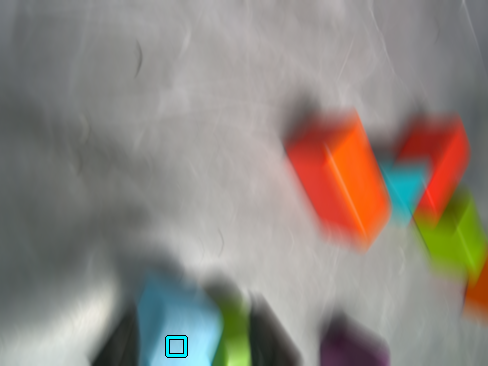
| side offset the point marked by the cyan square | left: 0.010 meters |
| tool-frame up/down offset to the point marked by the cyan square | down: 0.014 meters |
